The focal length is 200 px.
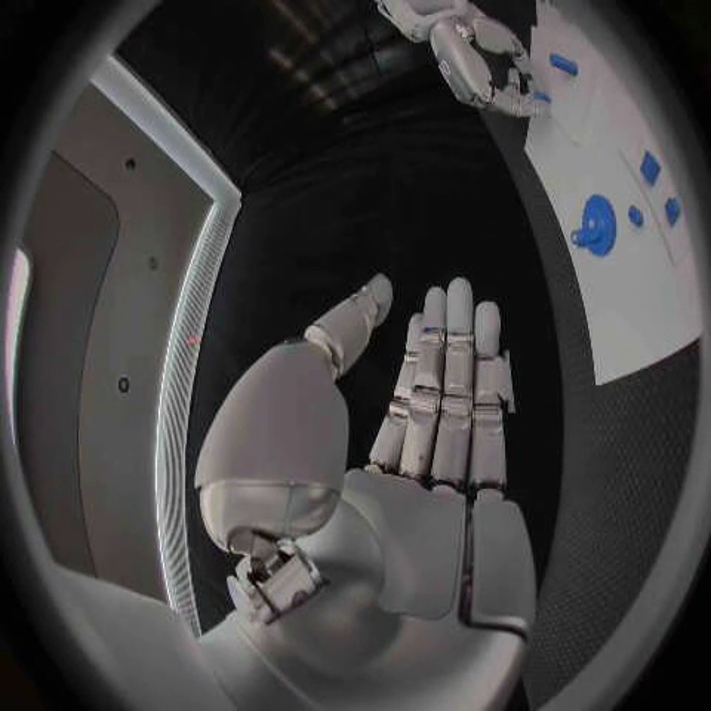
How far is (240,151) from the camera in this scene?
89.8cm

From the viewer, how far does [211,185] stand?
3.078 feet

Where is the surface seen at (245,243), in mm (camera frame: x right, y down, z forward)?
(-634, -508, 972)

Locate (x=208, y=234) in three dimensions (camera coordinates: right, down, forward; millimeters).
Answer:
(-942, -614, 985)

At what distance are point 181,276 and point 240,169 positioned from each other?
0.695m

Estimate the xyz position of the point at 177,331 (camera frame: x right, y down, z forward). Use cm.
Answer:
(-100.2, -11.5, 85.8)

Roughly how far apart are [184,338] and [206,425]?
1.421 feet

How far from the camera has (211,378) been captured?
0.836 meters

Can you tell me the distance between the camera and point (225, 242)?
1076mm

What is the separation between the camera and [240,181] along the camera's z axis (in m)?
1.120

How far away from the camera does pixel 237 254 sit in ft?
3.219

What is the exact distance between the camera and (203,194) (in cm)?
91.3

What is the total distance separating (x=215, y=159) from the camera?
89.9 centimetres

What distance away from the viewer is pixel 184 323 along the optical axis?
0.887m
